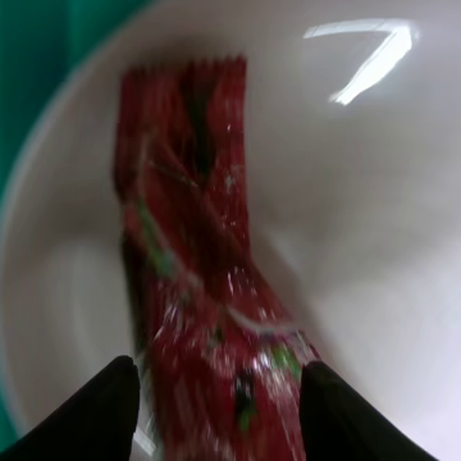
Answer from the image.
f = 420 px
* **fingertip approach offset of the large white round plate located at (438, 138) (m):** 0.03
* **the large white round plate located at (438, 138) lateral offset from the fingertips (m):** right: 0.06
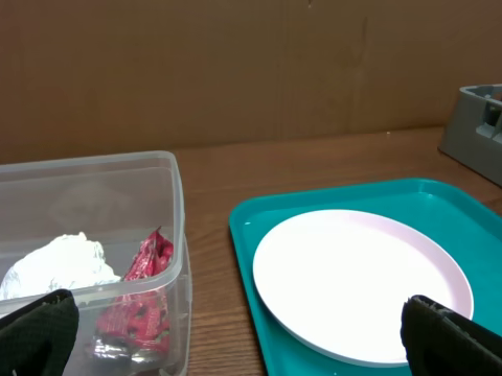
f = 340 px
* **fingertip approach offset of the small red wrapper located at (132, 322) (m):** 0.08
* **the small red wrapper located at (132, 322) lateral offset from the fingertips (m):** left: 0.07
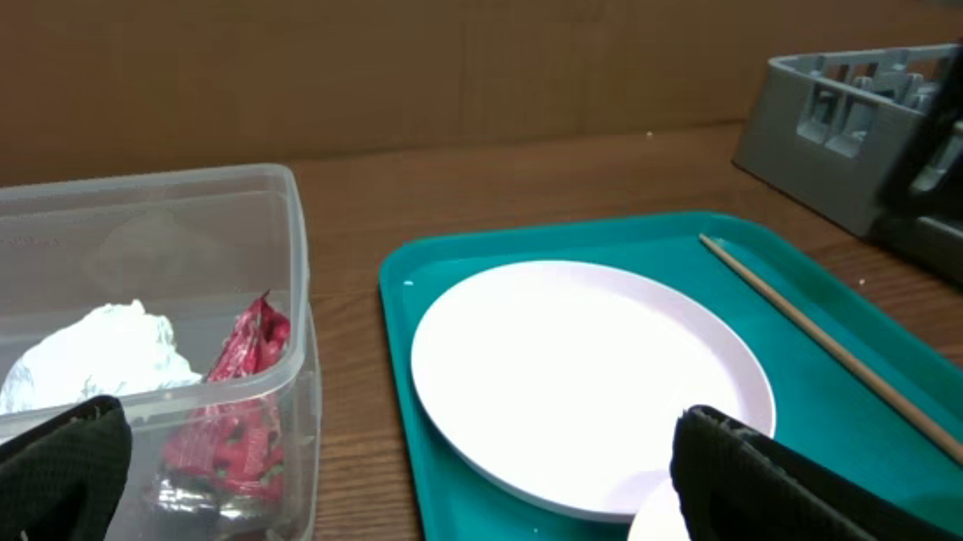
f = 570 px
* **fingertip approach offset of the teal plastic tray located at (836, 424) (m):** 0.15
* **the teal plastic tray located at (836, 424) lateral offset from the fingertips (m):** right: 0.22
